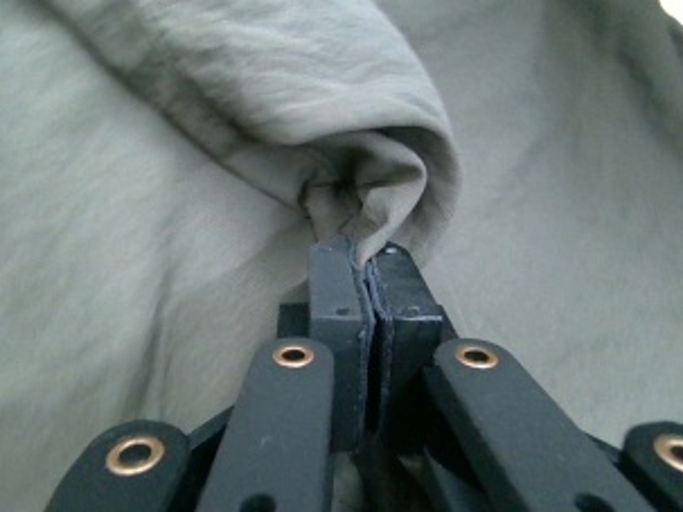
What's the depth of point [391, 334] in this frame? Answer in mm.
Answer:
Approximately 81 millimeters.
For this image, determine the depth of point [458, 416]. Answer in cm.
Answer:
Around 6.5 centimeters.
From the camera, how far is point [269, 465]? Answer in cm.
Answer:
About 5.2 centimeters from the camera.
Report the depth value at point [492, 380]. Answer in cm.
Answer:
About 6.9 centimeters.
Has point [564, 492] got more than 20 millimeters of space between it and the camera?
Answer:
yes
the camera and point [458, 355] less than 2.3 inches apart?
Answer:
no
